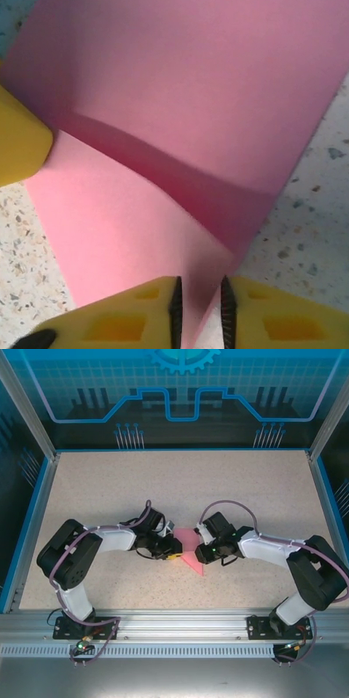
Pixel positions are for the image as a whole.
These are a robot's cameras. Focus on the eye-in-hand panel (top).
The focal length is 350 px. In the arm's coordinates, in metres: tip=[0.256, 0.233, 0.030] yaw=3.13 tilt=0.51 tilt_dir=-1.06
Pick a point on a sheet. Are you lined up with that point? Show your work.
Sheet: at (204, 66)
Spot straight below the gripper: (218, 271)
Gap right in the image ≈ -0.003 m
Gap up in the image ≈ 0.066 m
Image right, in the arm's axes = (cos(yaw), sin(yaw)) = (cos(3.13), sin(3.13)) = (-1.000, 0.012)
Image up, in the arm's axes = (-sin(yaw), cos(yaw)) = (-0.012, -1.000)
Move = gap right * image right + gap up * image up = -0.003 * (-1.000, 0.012) + 0.066 * (-0.012, -1.000) = (0.002, -0.066) m
Target = tip + move = (0.256, 0.233) + (0.002, -0.066) = (0.258, 0.167) m
Distance to move = sqrt(0.002^2 + (-0.066)^2) = 0.066 m
Lined up (within 0.02 m)? 0.066 >= 0.02, so no
